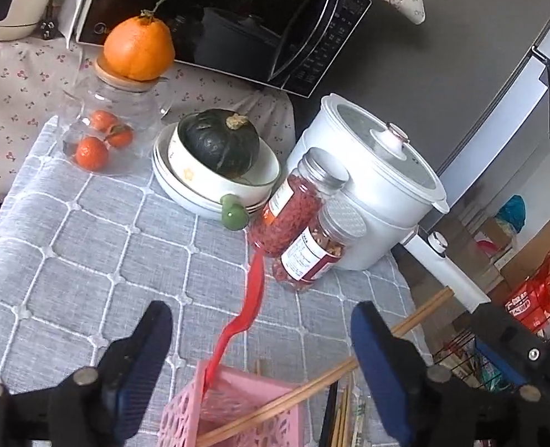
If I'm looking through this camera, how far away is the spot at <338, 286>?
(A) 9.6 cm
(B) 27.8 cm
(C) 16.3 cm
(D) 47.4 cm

(D)

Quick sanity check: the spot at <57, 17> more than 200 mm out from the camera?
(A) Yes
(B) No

(A)

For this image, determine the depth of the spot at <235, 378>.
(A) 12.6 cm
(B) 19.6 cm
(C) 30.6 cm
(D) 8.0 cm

(B)

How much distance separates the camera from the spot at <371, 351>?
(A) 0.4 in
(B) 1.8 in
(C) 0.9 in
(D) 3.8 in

(D)

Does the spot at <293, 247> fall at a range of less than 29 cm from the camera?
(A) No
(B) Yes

(A)

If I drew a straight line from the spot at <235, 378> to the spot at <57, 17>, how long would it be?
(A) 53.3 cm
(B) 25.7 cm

(A)

